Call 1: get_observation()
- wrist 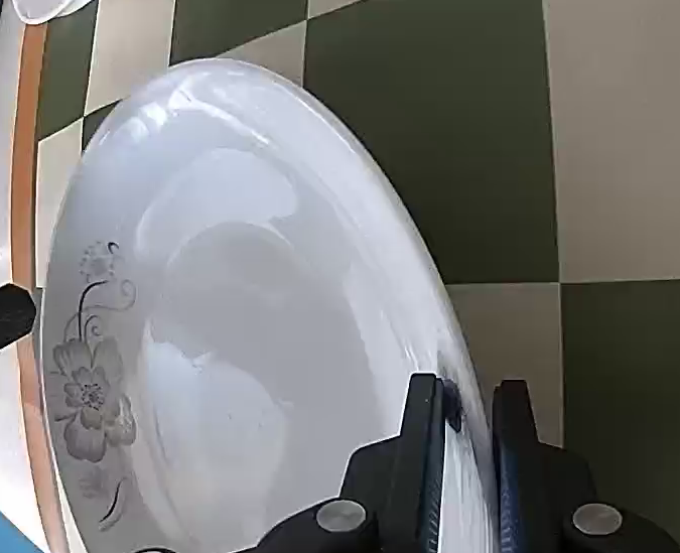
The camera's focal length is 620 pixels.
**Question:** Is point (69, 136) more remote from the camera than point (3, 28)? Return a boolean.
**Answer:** False

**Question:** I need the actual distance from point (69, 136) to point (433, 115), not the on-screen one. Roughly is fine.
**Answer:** It comes to 9 inches.

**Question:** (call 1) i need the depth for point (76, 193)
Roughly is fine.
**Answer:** Somewhere near 8 inches.

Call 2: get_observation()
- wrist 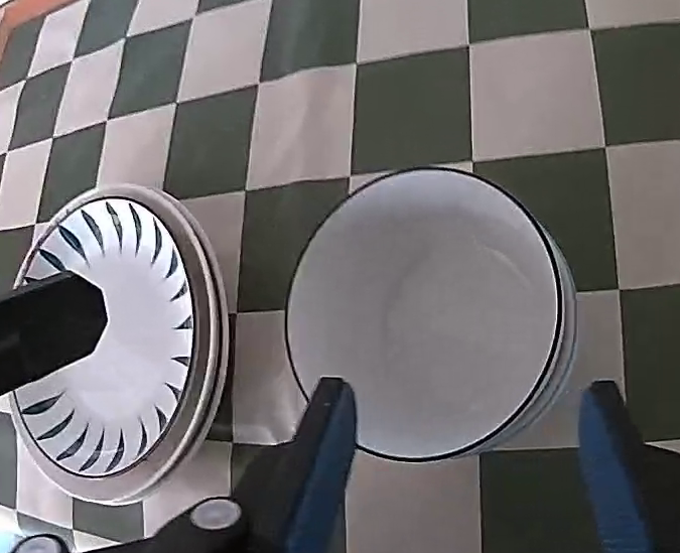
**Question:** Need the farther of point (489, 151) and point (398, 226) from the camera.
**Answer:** The farther one is point (489, 151).

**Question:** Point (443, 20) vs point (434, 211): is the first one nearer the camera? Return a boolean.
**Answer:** False

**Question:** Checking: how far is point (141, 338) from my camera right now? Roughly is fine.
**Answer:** Its depth is about 15 inches.

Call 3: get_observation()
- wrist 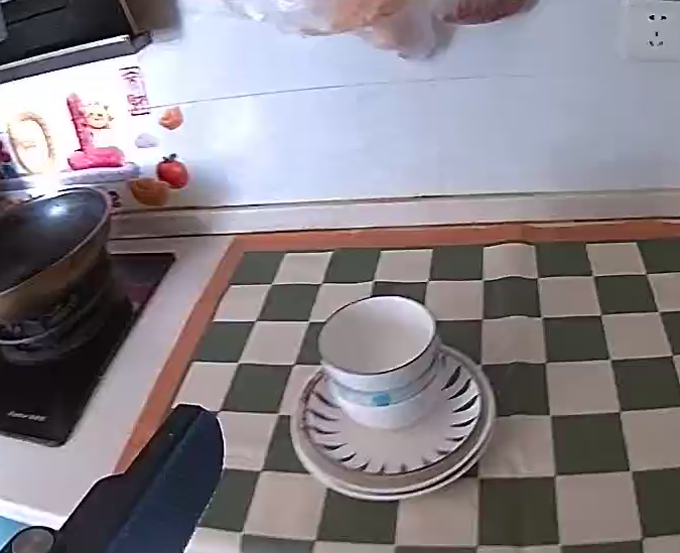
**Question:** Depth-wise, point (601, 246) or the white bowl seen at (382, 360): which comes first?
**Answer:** That's the white bowl seen at (382, 360).

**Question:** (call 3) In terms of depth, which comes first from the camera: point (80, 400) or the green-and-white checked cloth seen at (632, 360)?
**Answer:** Closer: the green-and-white checked cloth seen at (632, 360)

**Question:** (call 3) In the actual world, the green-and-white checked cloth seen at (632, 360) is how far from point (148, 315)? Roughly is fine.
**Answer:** That's roughly 26 inches.

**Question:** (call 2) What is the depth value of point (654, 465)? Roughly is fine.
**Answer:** Around 3 inches.

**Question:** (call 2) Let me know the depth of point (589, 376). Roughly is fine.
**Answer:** About 12 inches from the camera.

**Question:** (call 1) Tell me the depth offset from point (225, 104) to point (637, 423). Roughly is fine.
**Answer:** -1 inch, approximately.

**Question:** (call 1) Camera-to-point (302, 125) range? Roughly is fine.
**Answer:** Close to 5 inches.

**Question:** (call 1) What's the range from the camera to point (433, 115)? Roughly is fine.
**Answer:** The depth is 6 inches.

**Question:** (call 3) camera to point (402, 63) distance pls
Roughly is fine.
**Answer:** Roughly 33 inches from the viewpoint.

